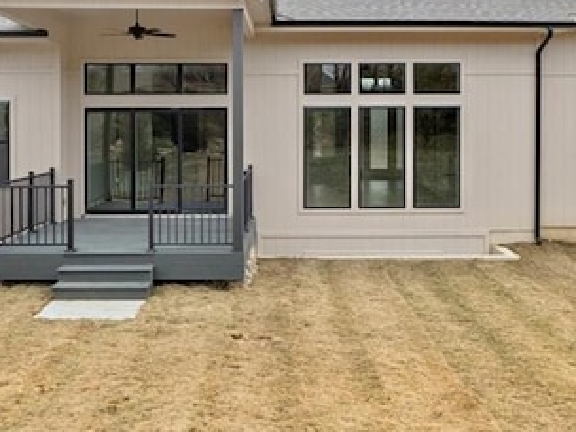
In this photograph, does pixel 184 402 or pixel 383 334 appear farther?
pixel 383 334

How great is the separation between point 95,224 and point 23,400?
5.62 m

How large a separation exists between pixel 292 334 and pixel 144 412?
2.11m

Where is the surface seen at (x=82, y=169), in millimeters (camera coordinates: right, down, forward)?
(-3169, -730, 10948)

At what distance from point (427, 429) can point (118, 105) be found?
7705 millimetres

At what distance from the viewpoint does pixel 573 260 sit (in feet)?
32.8

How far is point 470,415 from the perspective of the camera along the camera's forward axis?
15.7 ft

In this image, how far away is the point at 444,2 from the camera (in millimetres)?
11154

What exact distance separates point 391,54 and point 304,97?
144 centimetres

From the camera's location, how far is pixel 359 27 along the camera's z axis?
32.8 ft

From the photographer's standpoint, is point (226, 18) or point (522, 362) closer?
point (522, 362)

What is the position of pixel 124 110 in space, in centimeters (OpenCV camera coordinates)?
(-250, -161, 1075)

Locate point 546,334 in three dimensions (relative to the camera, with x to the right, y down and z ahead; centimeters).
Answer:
(242, 109, 674)

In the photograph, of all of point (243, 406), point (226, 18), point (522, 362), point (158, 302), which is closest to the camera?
point (243, 406)

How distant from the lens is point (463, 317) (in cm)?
730

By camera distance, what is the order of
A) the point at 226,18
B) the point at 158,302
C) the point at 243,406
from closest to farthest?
the point at 243,406
the point at 158,302
the point at 226,18

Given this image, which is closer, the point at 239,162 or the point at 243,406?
the point at 243,406

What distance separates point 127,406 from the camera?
4903mm

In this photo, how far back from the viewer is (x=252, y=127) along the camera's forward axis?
10351mm

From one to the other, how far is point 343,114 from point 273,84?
1124 millimetres

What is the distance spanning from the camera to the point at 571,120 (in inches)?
420

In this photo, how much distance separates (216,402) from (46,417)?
1.11 m

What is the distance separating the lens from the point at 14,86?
10.7 m
